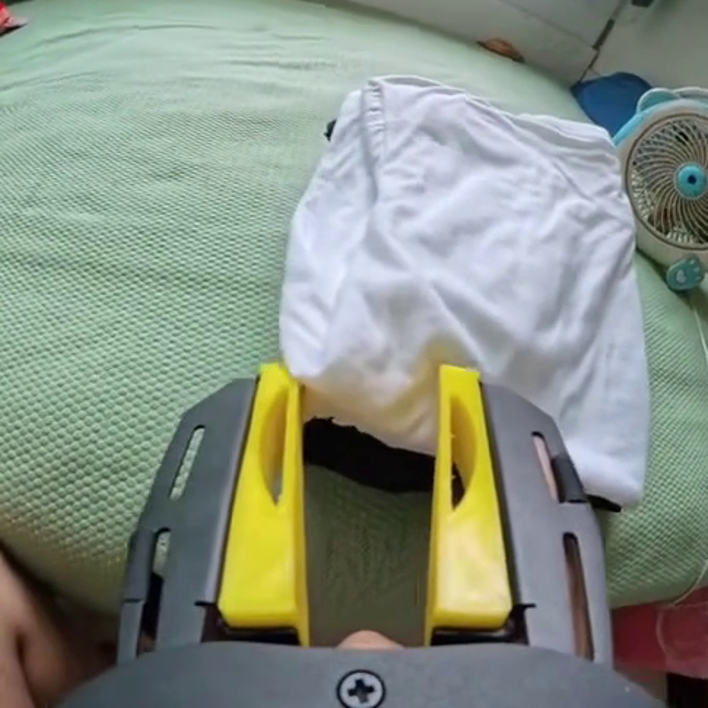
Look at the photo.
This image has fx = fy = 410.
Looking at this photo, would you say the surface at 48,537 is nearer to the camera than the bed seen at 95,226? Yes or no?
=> Yes.
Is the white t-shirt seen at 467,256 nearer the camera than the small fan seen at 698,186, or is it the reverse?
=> The white t-shirt.
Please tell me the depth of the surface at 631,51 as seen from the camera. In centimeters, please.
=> 99.2 cm.
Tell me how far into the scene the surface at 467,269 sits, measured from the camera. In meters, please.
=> 0.210 m.
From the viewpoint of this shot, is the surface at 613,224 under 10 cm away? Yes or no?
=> No.
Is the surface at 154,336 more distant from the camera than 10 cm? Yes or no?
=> Yes.
